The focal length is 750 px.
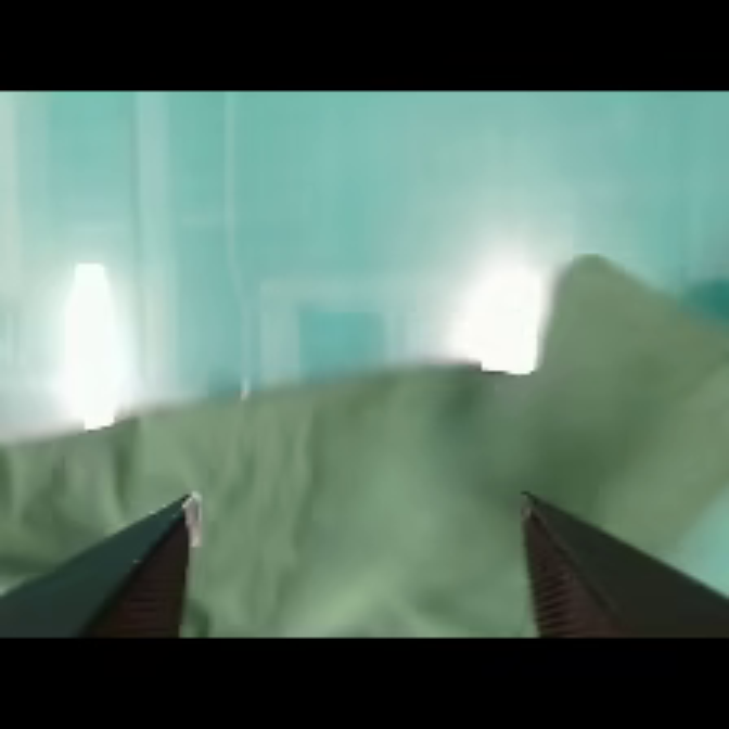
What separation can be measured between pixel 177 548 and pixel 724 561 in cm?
25.5

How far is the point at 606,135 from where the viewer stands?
31.7 centimetres

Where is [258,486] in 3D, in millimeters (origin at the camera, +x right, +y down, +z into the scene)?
(-28, 40, 361)

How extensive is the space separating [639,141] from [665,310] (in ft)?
0.23

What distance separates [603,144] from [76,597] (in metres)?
0.29

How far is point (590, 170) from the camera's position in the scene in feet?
1.05

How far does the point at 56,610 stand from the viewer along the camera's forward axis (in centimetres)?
11.0

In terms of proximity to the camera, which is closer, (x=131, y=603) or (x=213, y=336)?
(x=131, y=603)

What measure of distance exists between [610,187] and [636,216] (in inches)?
0.66

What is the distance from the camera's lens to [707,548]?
0.31 meters

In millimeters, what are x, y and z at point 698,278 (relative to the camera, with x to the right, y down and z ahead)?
(155, -52, 305)

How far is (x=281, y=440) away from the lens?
36.0 centimetres

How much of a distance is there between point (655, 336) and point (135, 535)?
0.25 meters

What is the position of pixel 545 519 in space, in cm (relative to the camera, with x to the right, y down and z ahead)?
(4.8, 2.4, 15.8)

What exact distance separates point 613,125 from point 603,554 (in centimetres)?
24.1

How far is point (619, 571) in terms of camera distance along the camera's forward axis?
0.428ft

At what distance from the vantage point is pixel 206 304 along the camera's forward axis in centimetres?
38.2

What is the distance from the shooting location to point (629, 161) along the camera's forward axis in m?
0.31

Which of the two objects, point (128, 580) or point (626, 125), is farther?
point (626, 125)

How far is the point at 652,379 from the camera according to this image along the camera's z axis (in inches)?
12.31

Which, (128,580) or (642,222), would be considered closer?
(128,580)
